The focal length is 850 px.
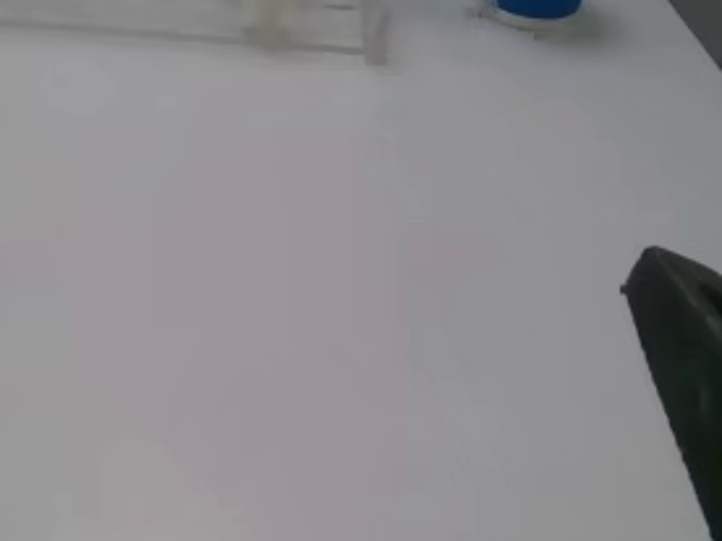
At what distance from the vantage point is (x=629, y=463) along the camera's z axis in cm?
28.9

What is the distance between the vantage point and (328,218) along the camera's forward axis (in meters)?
0.359

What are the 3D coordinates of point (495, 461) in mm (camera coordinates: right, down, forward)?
(42, 62, 280)

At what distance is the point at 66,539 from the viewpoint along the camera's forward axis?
231 millimetres

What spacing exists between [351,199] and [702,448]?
274 mm

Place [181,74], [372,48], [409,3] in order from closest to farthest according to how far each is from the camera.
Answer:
[181,74] → [372,48] → [409,3]

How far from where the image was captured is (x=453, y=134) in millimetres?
423

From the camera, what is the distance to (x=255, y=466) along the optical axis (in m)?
0.261

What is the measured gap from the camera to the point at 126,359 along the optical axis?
284mm

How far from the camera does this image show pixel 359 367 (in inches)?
11.81

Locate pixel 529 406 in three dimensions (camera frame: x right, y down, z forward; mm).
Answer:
(56, 47, 300)

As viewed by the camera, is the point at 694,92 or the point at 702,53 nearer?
the point at 694,92

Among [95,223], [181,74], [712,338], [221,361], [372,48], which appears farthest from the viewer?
[372,48]

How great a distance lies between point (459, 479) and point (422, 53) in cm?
28.0

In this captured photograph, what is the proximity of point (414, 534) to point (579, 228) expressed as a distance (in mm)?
176

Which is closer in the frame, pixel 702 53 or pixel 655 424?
pixel 655 424

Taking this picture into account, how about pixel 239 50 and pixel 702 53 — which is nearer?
pixel 239 50

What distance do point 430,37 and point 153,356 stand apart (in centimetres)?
28.6

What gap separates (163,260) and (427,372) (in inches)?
4.29

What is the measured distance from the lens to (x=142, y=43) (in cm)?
44.6

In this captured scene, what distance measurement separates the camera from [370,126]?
0.416 meters

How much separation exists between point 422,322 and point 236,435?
0.088 meters

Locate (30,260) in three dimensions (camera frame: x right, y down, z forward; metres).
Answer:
(-0.127, -0.004, 0.311)
